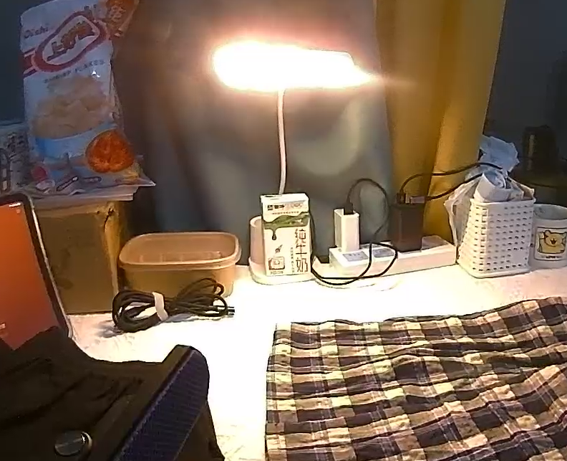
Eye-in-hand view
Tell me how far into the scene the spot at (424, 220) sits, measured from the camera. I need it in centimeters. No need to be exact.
Somewhere near 67 centimeters.
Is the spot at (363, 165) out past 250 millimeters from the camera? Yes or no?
Yes.
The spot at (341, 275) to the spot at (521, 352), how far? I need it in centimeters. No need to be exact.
Roughly 28 centimeters in a straight line.
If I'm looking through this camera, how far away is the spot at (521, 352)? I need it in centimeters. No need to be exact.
It's about 40 centimeters away.
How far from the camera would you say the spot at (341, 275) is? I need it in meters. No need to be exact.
Roughly 0.62 meters from the viewpoint.
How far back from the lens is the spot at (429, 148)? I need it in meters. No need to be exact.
About 0.63 meters from the camera.
